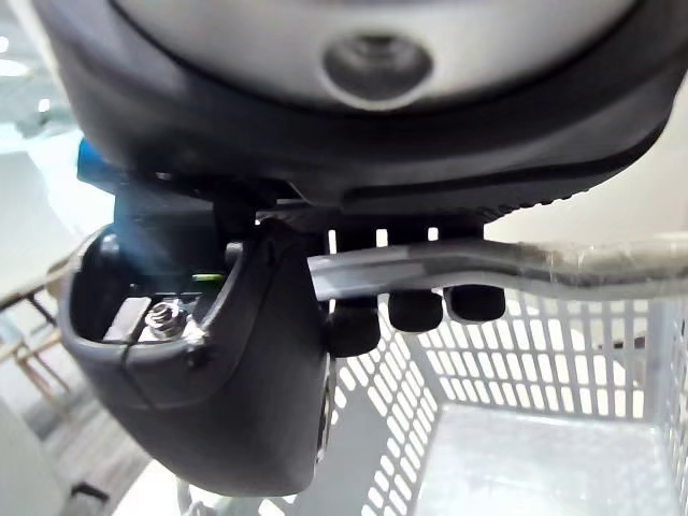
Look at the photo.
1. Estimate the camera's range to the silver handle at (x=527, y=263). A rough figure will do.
9 cm
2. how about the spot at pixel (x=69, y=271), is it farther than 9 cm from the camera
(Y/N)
N
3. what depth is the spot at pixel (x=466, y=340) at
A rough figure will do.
30 cm
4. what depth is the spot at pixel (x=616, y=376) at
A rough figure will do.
27 cm
